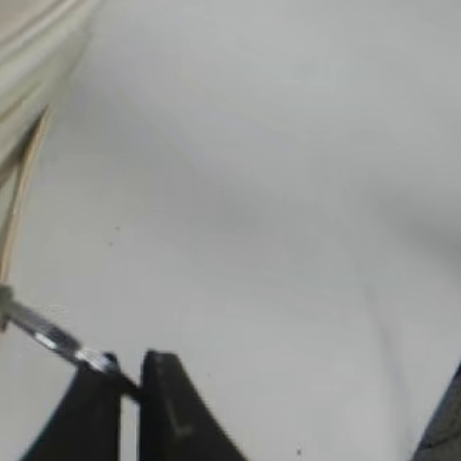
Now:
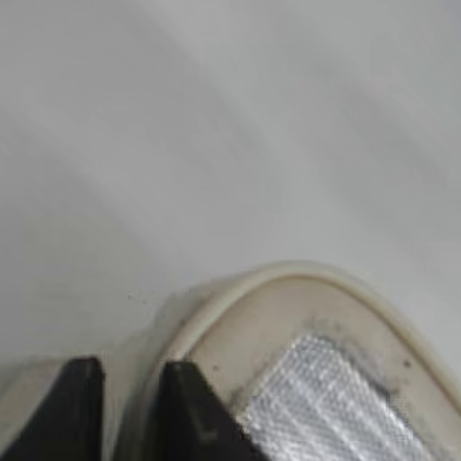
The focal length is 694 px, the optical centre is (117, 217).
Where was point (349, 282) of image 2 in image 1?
out of view
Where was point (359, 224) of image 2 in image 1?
out of view
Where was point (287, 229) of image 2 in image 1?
out of view
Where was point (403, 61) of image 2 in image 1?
out of view
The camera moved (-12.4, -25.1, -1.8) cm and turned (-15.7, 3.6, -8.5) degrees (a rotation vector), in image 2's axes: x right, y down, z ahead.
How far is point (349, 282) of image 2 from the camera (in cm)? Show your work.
In image 1: out of view, so can't triangulate
Depth by eye ≈ 22.7 cm
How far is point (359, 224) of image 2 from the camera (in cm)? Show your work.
In image 1: out of view, so can't triangulate
Depth by eye ≈ 23.3 cm
